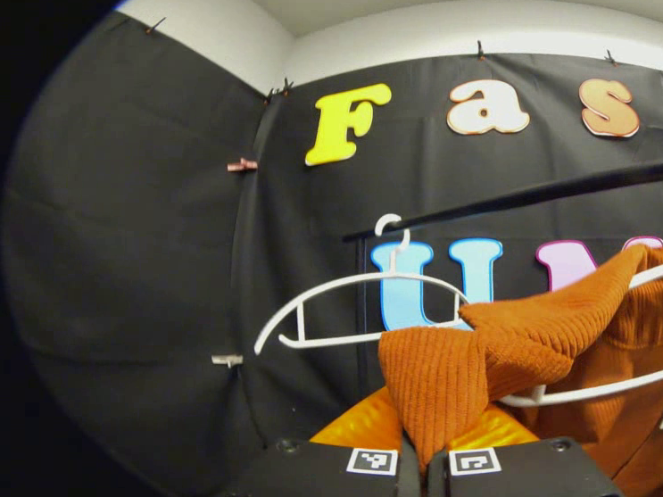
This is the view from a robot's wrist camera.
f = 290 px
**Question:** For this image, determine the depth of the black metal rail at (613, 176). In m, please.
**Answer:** Approx. 0.122 meters

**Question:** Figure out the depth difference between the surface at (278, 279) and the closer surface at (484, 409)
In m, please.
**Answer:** Approx. 0.823 meters

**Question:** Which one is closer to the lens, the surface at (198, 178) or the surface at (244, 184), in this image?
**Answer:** The surface at (198, 178)

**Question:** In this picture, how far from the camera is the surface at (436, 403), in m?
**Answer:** Approx. 0.086 meters

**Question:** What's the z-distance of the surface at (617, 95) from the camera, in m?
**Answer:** Approx. 0.390 meters

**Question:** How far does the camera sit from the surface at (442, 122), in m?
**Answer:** Approx. 0.692 meters

